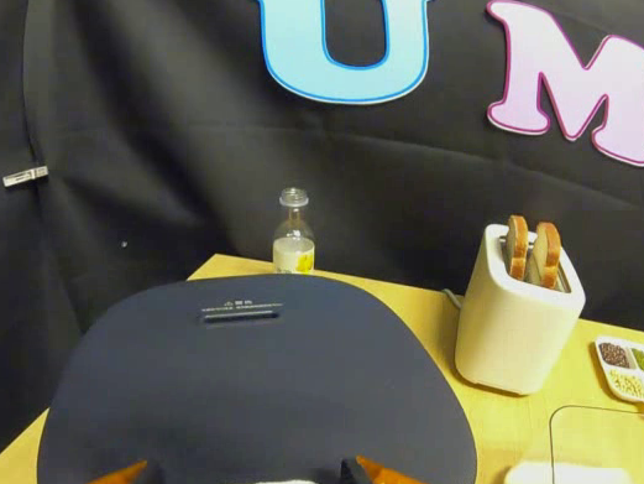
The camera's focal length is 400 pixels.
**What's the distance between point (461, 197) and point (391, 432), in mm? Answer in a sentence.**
Point (461, 197) and point (391, 432) are 560 mm apart.

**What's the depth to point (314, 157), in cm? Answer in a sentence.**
From the lens, point (314, 157) is about 68.0 cm away.

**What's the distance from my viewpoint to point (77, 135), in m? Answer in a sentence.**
Relative to the camera, point (77, 135) sits at a depth of 0.700 m.

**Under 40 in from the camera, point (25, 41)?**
Yes.

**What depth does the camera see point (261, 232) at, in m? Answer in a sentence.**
In camera coordinates, point (261, 232) has a depth of 0.740 m.

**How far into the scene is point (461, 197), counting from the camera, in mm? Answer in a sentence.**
In camera coordinates, point (461, 197) has a depth of 659 mm.

